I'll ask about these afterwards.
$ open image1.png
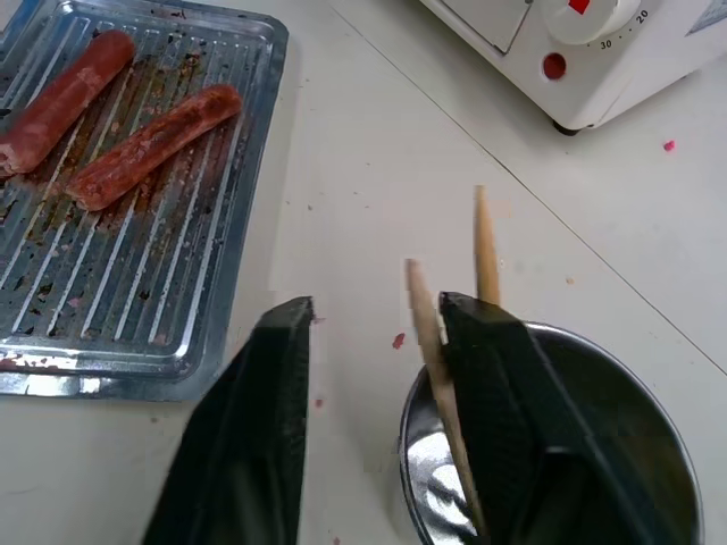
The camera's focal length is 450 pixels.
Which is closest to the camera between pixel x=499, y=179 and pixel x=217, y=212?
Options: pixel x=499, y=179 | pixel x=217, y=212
pixel x=217, y=212

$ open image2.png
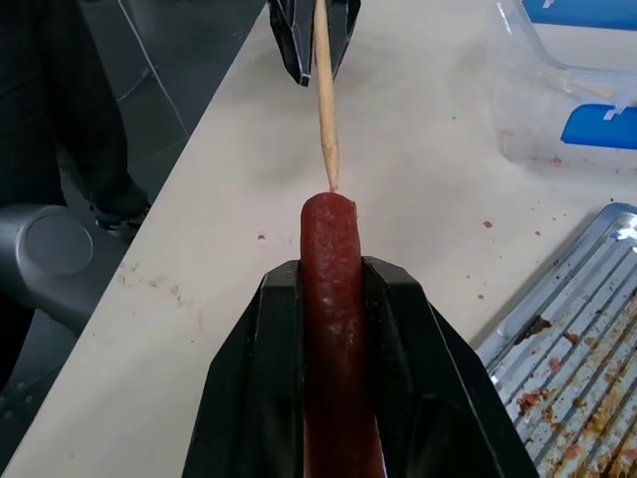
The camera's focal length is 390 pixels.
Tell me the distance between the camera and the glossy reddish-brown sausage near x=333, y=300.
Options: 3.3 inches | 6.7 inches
3.3 inches

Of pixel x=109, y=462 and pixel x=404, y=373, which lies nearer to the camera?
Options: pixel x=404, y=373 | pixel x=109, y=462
pixel x=404, y=373

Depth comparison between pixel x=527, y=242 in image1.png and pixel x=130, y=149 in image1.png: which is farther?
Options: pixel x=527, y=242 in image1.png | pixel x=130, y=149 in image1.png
pixel x=527, y=242 in image1.png

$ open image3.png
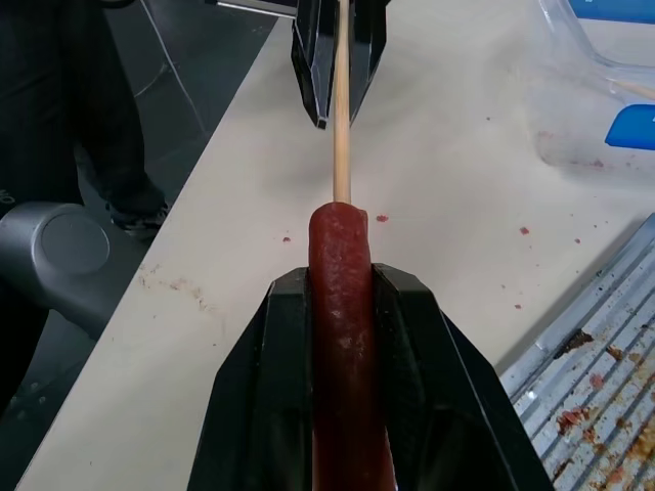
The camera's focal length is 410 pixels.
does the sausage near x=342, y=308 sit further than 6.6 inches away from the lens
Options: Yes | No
No

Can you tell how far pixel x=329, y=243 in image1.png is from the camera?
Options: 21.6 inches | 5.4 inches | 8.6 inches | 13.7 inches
8.6 inches

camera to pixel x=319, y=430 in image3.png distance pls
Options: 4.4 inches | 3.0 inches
3.0 inches

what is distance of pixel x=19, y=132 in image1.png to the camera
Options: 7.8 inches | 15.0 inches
7.8 inches

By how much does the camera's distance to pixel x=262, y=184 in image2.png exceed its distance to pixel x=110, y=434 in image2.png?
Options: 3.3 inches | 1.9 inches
3.3 inches

